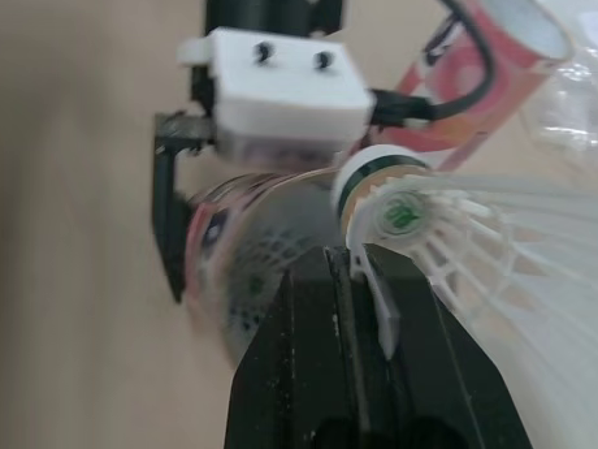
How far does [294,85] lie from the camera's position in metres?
0.152

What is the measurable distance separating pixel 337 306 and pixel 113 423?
17.9 cm

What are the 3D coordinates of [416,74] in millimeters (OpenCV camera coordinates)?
(70, -89, 302)

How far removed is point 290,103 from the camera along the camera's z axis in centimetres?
14.5

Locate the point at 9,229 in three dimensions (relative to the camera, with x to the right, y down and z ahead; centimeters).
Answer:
(-13.6, 0.2, 24.1)

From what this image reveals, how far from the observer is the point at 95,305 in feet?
0.777

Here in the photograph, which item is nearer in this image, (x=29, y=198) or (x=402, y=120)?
(x=402, y=120)

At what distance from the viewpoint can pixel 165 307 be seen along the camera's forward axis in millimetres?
249

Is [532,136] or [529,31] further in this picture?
[532,136]

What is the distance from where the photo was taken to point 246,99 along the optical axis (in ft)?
0.473

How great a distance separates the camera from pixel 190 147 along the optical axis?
0.206 metres

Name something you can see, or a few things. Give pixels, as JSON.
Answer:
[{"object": "white feathered shuttlecock", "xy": [508, 254]}]

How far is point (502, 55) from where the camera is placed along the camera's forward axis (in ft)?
0.856

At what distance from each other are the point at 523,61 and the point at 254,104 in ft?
0.586

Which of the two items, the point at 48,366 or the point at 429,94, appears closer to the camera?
the point at 48,366

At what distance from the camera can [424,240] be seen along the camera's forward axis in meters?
0.121

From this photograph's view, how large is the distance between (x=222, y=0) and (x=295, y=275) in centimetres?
16.2

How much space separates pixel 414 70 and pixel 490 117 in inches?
2.13
